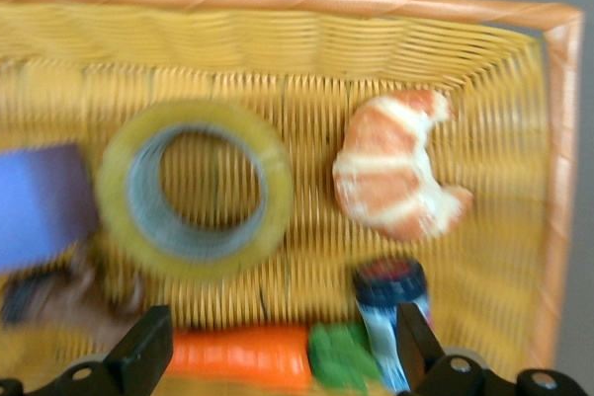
fingers to the tape at <196, 192> forward along the gripper's pointing direction:
0.11 m.
the tape at <196, 192> offset from gripper (L/R):
Left: 0.07 m.
Wrist-cam up/down from the gripper axis toward the tape at <196, 192>:
Up.
